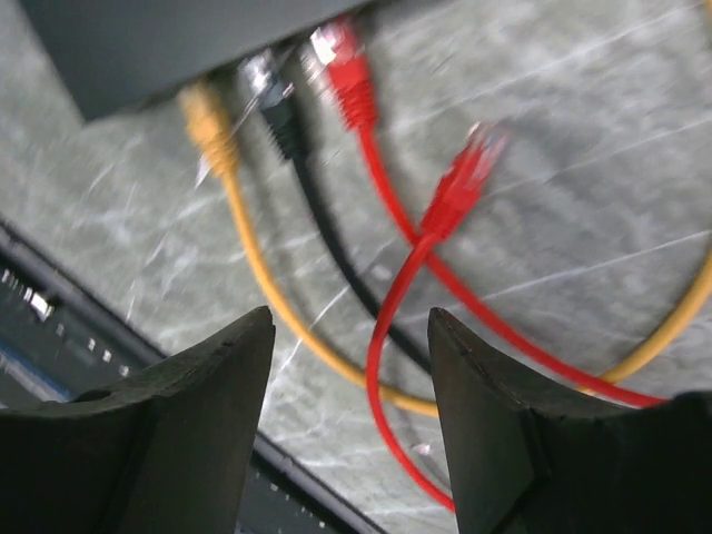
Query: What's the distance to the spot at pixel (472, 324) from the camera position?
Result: Close to 19 cm.
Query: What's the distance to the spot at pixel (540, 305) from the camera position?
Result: Close to 18 cm.
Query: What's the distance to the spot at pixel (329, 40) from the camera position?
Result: Close to 14 cm.
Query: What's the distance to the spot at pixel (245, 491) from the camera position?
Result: Close to 29 cm.
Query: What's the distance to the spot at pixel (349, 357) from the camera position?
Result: Close to 22 cm.
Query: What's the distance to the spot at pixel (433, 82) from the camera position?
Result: Close to 15 cm.
